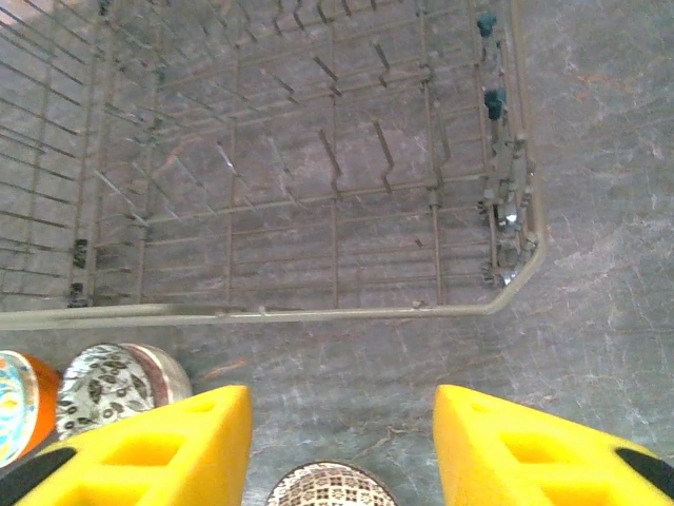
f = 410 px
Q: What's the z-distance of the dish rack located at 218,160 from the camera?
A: 46.8 cm.
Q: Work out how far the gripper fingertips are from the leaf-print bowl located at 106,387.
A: 39.8 cm.
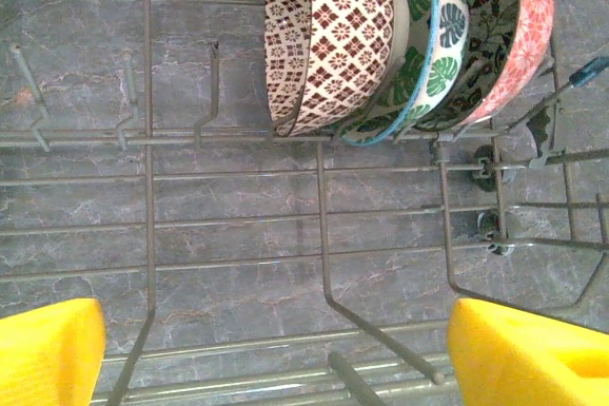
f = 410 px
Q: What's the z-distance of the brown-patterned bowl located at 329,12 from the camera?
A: 16.8 cm.
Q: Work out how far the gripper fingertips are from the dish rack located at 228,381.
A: 7.2 cm.
